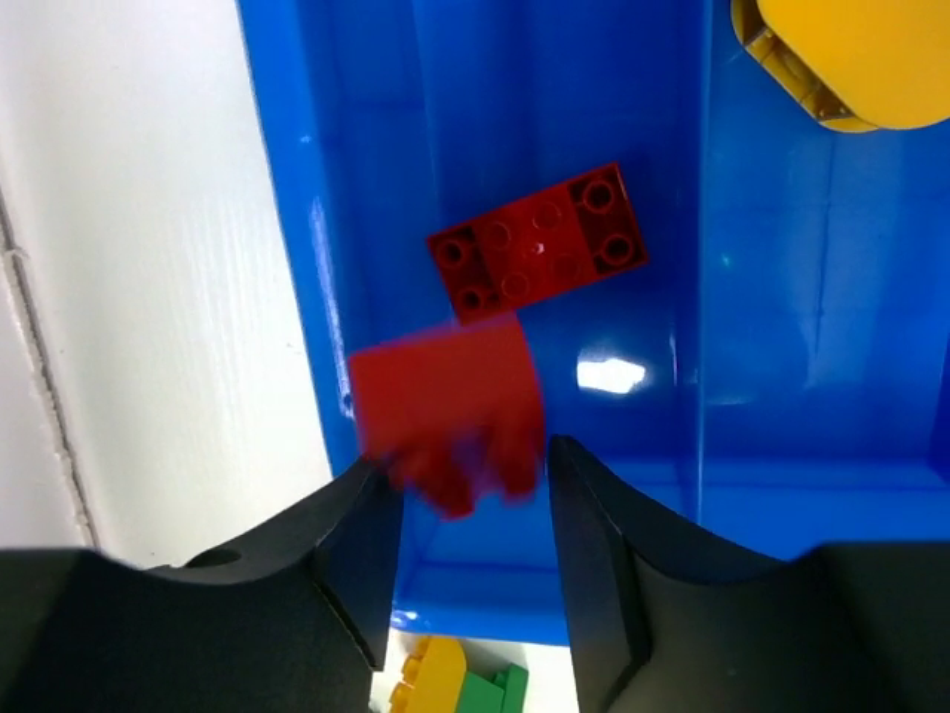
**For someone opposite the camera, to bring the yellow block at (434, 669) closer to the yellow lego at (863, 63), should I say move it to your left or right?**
Left

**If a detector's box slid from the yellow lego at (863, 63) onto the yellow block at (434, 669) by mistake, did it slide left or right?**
Left

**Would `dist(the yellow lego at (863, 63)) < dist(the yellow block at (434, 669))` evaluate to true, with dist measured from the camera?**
Yes

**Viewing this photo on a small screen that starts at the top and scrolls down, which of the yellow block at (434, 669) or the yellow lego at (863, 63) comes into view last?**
The yellow block

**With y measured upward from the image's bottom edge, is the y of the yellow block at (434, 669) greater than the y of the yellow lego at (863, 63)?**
No

